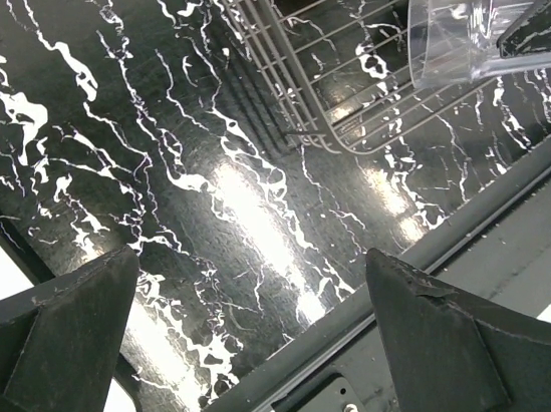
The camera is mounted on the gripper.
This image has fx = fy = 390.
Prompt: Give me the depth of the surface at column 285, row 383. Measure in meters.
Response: 0.377 m

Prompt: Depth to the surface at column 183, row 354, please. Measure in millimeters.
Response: 338 mm

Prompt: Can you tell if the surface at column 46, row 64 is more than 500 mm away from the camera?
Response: No

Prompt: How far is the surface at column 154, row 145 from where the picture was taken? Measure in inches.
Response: 13.0 in

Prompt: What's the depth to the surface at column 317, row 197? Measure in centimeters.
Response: 37.8 cm

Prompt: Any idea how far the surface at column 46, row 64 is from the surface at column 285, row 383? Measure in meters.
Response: 0.353 m

